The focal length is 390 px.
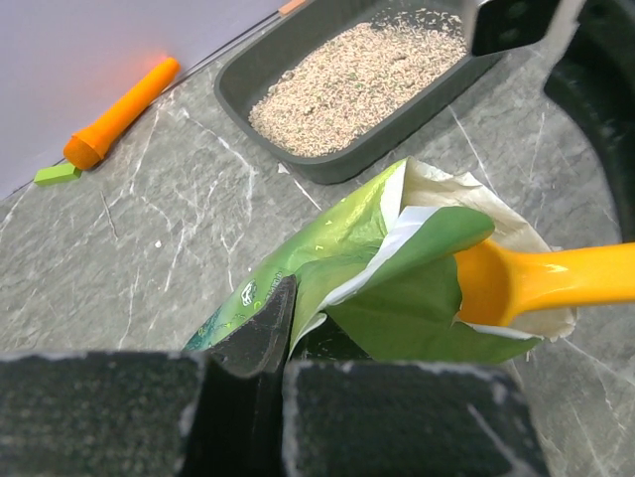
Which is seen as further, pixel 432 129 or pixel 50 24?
pixel 50 24

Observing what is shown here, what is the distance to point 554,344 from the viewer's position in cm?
30.8

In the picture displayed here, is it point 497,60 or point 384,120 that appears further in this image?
point 497,60

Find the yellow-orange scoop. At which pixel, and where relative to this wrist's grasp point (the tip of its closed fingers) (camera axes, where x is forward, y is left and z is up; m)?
[536, 283], offset (0.000, -0.091, 0.001)

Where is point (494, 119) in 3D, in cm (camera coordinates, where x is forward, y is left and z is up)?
(43.0, -19.9, 13.5)

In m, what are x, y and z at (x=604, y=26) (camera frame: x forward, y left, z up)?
(0.151, -0.113, 0.084)

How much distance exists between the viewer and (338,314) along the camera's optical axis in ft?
0.394

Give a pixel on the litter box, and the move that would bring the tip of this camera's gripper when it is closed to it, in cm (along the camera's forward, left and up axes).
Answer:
(386, 127), offset (24.3, -7.7, 13.2)

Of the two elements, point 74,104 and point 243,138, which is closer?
point 243,138

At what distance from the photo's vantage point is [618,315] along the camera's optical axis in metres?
0.306

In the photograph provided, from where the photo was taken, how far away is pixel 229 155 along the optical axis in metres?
0.517

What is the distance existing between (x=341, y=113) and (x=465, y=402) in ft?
1.598

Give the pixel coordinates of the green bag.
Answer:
[327, 258]

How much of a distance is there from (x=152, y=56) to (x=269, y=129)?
0.283 metres

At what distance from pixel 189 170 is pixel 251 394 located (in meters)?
0.519

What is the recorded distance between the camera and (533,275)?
15.1 centimetres

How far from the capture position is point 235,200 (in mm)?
475

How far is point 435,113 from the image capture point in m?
0.449

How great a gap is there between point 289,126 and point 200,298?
0.793 feet

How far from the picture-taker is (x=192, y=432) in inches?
1.34
